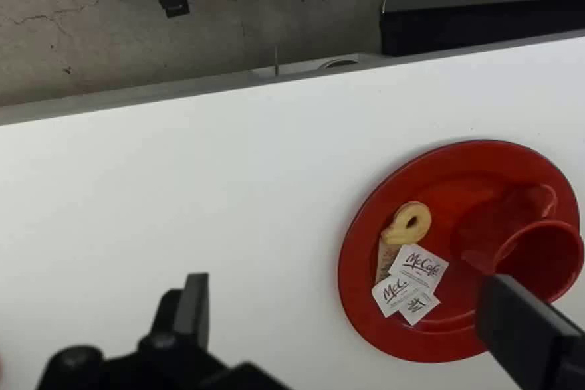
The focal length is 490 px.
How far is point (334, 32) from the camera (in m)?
1.30
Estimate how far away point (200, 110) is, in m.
0.45
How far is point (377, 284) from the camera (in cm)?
53.5
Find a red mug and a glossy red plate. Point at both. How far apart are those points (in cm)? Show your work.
Red mug: at (503, 243), depth ≈ 45.0 cm
Glossy red plate: at (465, 173), depth ≈ 48.8 cm
Offset across the image ≈ 7.2 cm
Depth offset = 48.8 - 45.0 = 3.8 cm
Total distance = sqrt(offset across the image^2 + depth offset^2) = sqrt(7.2^2 + 3.8^2) = 8.1 cm
